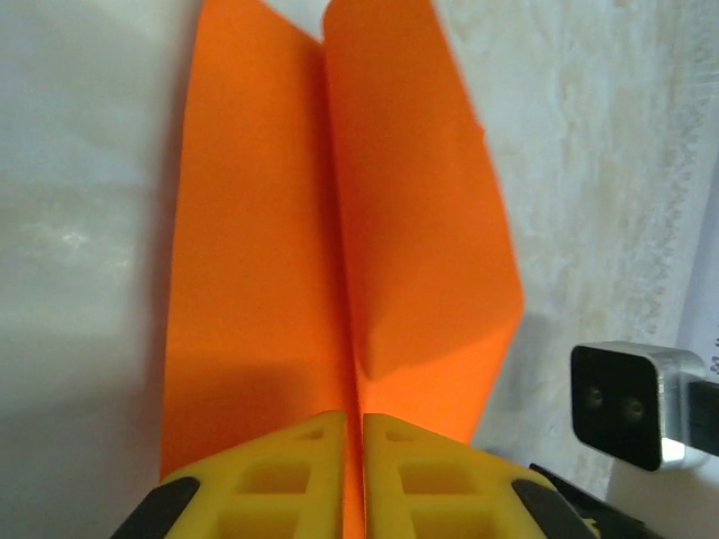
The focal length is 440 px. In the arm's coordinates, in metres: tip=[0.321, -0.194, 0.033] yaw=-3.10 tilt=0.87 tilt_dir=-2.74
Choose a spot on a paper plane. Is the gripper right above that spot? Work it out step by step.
Paper plane: at (338, 248)
Where the gripper would land: (295, 404)
Error right in the image ~ 0.008 m
Error up in the image ~ 0.038 m
Image right, in the arm's axes = (cos(yaw), sin(yaw)) = (cos(-3.10), sin(-3.10)) = (-0.999, -0.042)
Image up, in the arm's axes = (-sin(yaw), cos(yaw)) = (0.042, -0.999)
Move = error right * image right + error up * image up = 0.008 * (-0.999, -0.042) + 0.038 * (0.042, -0.999) = (-0.006, -0.038) m
Goal = tip + move = (0.321, -0.194) + (-0.006, -0.038) = (0.315, -0.232) m
Distance to move = sqrt((-0.006)**2 + (-0.038)**2) = 0.038 m
Lined up (within 0.02 m)? 0.038 >= 0.02, so no
